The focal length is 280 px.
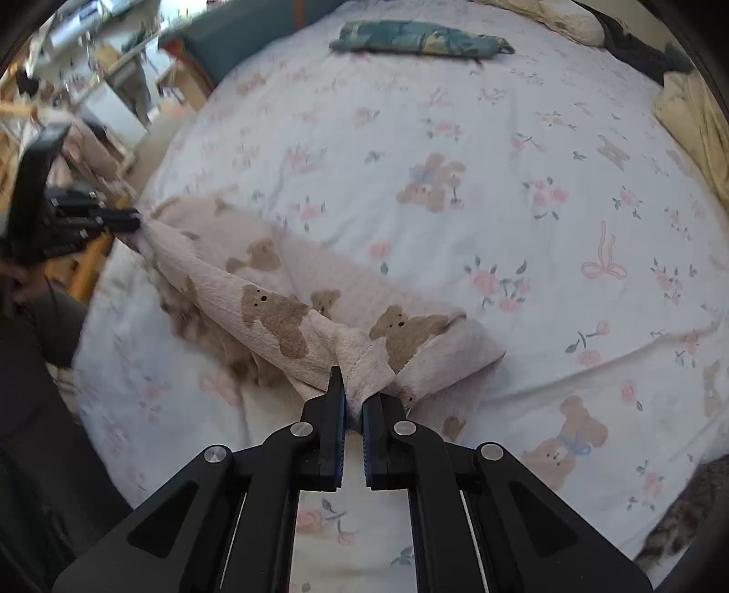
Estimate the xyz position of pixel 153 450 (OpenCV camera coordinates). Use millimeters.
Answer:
(-191, 141, 189)

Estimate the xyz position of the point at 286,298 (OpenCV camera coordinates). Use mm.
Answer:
(-41, -3, 166)

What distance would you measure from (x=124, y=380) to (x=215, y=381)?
141mm

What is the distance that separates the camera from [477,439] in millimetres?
150

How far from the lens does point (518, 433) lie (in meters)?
0.143

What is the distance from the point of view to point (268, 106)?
13.59 inches

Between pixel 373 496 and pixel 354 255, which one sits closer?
pixel 373 496

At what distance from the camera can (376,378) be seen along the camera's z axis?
0.369ft

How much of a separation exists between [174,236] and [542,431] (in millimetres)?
314

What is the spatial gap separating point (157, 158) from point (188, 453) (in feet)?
6.856

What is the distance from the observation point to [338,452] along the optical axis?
0.073m

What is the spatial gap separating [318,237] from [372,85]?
271 millimetres

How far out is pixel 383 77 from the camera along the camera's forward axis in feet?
1.031

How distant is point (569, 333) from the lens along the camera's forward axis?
0.154m

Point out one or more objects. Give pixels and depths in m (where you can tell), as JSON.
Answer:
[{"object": "folded teal patterned garment", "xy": [419, 39]}, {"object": "pants", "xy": [283, 310], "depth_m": 0.161}]

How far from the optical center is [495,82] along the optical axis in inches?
10.33

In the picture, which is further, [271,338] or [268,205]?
[268,205]

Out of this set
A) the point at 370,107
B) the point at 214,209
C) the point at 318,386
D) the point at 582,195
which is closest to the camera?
the point at 318,386
